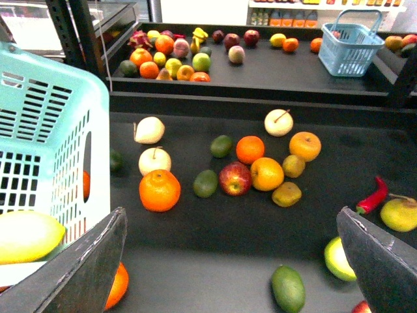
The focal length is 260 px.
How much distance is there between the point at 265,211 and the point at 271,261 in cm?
13.1

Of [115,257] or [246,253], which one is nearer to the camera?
[115,257]

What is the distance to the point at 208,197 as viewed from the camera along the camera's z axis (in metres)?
0.689

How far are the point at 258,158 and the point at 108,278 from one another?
2.178 feet

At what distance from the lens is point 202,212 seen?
655 millimetres

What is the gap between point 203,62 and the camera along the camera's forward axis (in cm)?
118.8

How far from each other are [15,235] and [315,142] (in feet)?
2.406

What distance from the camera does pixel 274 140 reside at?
86.8 centimetres

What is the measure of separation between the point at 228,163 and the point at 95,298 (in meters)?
0.710

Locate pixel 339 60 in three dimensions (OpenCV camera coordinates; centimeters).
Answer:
(61.9, -46.8, 121.4)

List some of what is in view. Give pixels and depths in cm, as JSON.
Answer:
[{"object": "red chili", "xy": [372, 195], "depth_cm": 67.6}, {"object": "lemon", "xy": [29, 236], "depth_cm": 34.7}]

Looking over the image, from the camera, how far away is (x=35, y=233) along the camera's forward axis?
353 millimetres

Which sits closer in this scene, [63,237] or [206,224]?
[63,237]

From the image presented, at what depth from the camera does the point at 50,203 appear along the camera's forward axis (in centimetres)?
45.9

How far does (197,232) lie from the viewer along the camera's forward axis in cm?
61.5

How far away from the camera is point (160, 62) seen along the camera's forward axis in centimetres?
125.8

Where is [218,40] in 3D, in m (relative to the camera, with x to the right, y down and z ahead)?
(0.055, -0.694, 1.502)

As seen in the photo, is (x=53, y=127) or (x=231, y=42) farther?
(x=231, y=42)
